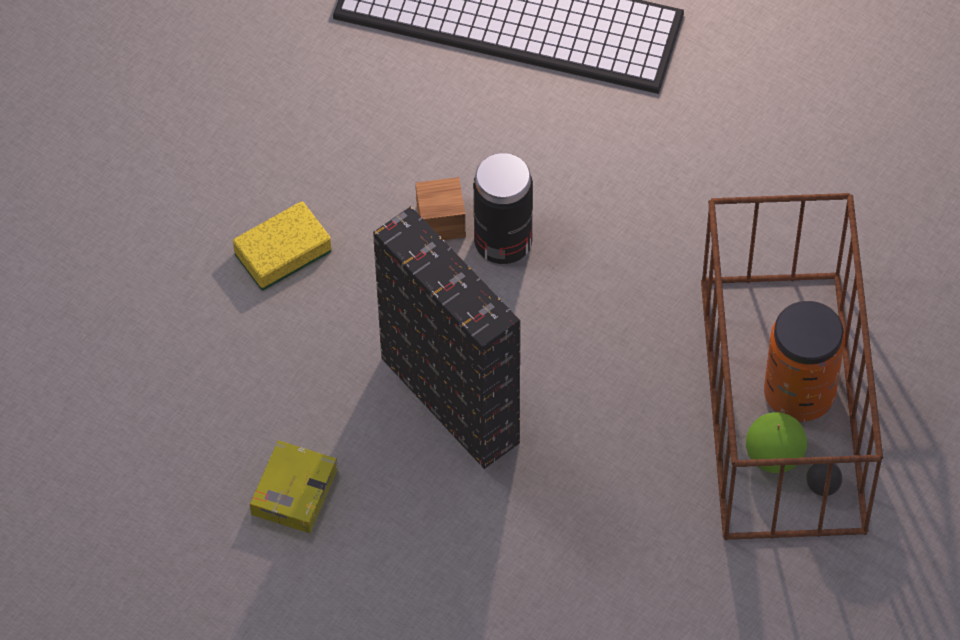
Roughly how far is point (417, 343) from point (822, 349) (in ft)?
1.551

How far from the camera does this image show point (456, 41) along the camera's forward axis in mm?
4320

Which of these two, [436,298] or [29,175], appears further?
[29,175]

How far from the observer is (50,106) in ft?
14.074

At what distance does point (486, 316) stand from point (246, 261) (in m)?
0.461

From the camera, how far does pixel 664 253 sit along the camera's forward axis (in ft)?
13.680

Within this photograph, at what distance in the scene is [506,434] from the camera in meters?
3.987

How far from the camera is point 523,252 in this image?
4152 mm

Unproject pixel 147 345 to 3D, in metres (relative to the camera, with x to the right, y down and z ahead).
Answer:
(-0.405, 0.031, 4.108)

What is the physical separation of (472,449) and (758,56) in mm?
688

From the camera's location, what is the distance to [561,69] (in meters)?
4.304

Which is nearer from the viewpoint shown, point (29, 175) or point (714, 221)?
point (714, 221)

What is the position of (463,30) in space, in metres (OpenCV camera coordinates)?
(-0.021, -0.371, 4.325)

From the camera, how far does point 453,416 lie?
3995 millimetres

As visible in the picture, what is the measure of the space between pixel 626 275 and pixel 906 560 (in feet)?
1.663

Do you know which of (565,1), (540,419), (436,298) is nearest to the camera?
(436,298)

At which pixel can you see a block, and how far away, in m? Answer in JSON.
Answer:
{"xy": [442, 207], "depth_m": 4.142}

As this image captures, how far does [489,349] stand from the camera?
378.5cm
